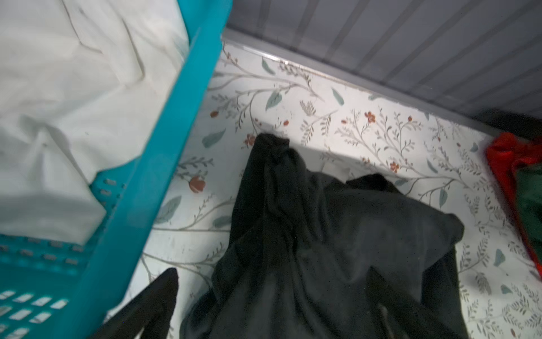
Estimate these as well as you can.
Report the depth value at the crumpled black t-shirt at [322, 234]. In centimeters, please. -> ~13.2cm
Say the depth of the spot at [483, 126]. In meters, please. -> ~0.382m
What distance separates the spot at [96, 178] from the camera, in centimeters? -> ~16.4cm
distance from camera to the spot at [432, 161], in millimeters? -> ~296mm
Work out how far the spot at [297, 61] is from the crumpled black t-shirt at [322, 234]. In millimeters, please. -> ~257mm
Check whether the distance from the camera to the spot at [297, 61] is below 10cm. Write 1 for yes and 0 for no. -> 0
